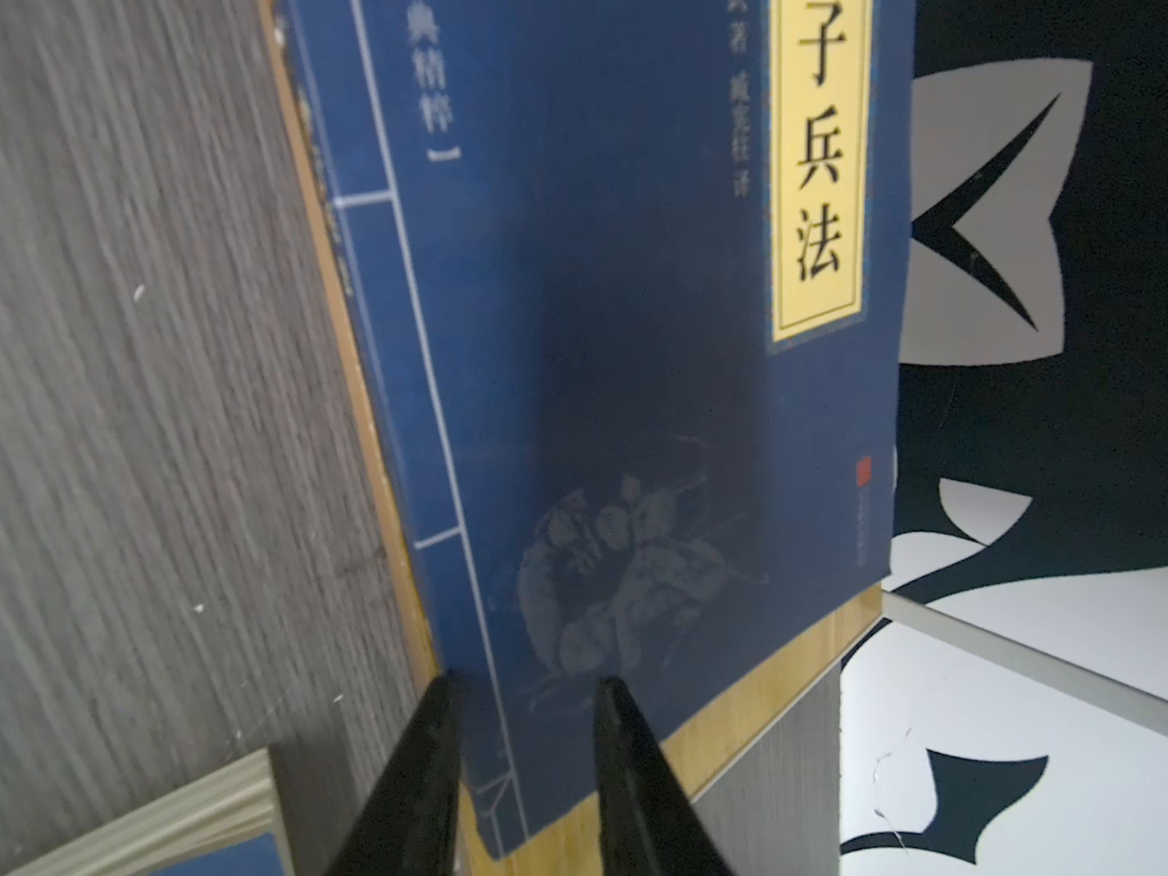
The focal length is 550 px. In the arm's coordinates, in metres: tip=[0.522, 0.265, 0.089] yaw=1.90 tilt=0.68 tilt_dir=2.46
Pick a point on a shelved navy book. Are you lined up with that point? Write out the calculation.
Shelved navy book: at (604, 85)
Spot straight below the gripper: (386, 564)
Offset right in the image ≈ 0.014 m
Offset up in the image ≈ 0.097 m
Image right, in the arm's axes = (cos(yaw), sin(yaw)) = (cos(1.90), sin(1.90)) = (-0.323, 0.946)
Image up, in the arm's axes = (-sin(yaw), cos(yaw)) = (-0.946, -0.323)
Move = offset right · image right + offset up · image up = 0.014 · (-0.323, 0.946) + 0.097 · (-0.946, -0.323) = (-0.096, -0.018) m
Goal = tip + move = (0.522, 0.265) + (-0.096, -0.018) = (0.426, 0.247) m
Length of the move = √((-0.096)² + (-0.018)²) = 0.098 m
Lined up (within 0.02 m)? 0.098 ≥ 0.02, so no
